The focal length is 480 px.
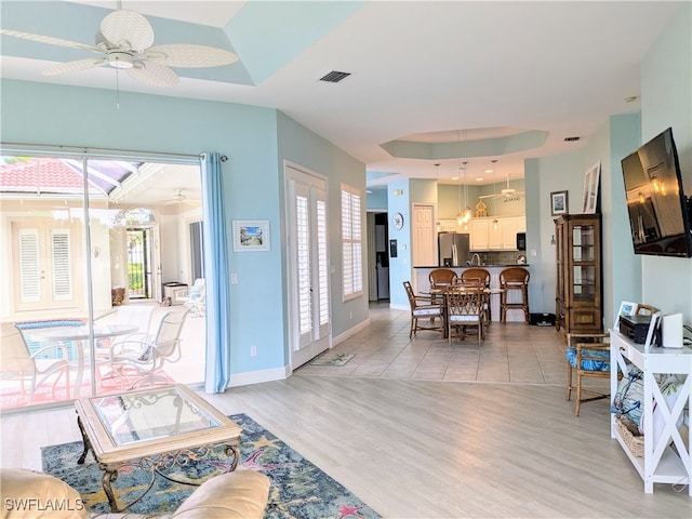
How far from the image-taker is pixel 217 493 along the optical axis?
1575 millimetres

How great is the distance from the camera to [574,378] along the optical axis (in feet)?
16.2

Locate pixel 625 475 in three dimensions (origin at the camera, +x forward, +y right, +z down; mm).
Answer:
(2895, 1671, 1290)

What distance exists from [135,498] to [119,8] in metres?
2.82

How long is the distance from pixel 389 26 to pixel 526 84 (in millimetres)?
1906

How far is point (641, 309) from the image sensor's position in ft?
12.1

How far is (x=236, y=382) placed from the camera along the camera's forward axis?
5.06 m

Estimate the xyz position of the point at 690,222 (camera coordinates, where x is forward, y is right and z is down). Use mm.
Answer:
(2908, 2068, -224)

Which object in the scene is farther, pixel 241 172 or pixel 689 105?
pixel 241 172

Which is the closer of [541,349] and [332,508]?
[332,508]

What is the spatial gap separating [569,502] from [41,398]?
174 inches

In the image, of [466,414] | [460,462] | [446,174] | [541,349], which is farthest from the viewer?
[446,174]

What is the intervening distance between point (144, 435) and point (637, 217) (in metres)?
3.62

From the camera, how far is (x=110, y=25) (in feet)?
8.16

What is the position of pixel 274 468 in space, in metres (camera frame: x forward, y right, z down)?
(3.13, -0.46, 1.35)

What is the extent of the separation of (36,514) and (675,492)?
3059mm

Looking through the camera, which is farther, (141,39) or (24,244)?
(24,244)

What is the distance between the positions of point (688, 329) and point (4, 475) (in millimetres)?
3501

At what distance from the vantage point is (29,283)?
177 inches

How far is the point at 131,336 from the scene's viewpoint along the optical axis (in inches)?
193

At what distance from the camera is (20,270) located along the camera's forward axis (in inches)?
176

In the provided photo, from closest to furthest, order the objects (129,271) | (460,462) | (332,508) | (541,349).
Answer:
1. (332,508)
2. (460,462)
3. (129,271)
4. (541,349)

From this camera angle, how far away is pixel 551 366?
548cm
